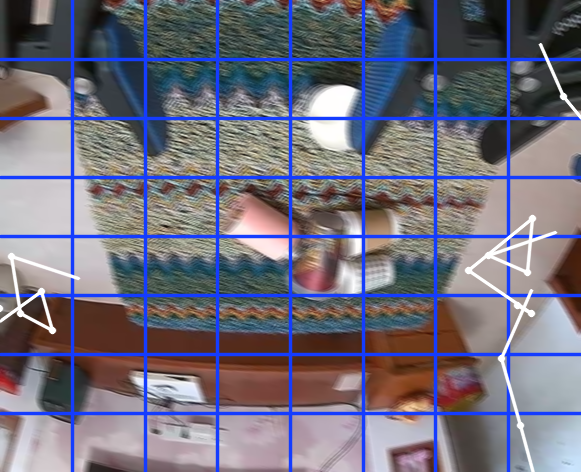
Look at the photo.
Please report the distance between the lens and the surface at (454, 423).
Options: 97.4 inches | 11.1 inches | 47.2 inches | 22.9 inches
97.4 inches
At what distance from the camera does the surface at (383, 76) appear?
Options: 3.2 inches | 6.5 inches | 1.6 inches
3.2 inches
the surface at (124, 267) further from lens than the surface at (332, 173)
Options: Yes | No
Yes
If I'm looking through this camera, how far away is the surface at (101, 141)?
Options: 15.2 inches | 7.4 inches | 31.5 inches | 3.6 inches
15.2 inches
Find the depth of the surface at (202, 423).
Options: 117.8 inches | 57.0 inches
57.0 inches
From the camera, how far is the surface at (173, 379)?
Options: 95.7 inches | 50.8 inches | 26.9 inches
50.8 inches
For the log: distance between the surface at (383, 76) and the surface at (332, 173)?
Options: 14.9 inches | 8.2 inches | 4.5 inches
14.9 inches
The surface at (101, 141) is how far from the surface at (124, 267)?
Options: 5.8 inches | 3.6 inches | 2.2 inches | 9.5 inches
9.5 inches
